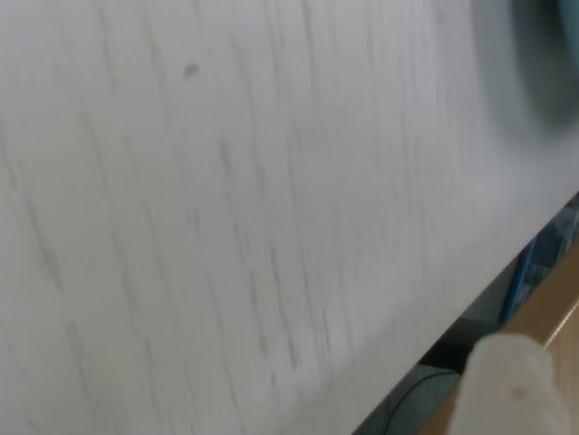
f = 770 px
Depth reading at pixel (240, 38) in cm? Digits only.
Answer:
14.0
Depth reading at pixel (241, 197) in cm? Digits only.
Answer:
15.1
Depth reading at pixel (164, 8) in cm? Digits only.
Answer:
12.5
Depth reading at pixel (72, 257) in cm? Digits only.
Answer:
12.3
